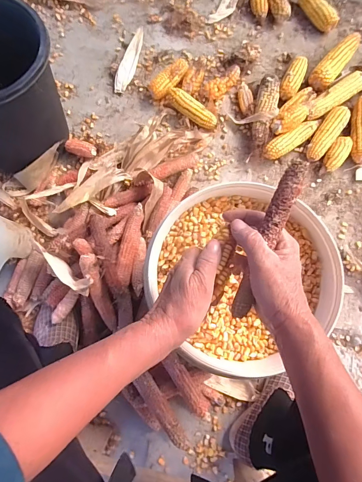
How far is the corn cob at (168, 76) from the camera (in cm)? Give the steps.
Endpoints: (151, 95), (186, 61)
Physical size ≈ 11.7 cm
Apparent size = √((186 - 151)² + (95 - 61)²) = 49 px
Focal length ≈ 310 px
Depth = focal length · physical size / apparent size = 310 · 11.7 / 49 = 74.0 cm
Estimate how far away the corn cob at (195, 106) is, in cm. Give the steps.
Endpoints: (169, 92), (216, 126)
Physical size ≈ 13.3 cm
Apparent size = √((216 - 169)² + (126 - 92)²) = 58 px
Depth = focal length · physical size / apparent size = 310 · 13.3 / 58 = 71.1 cm
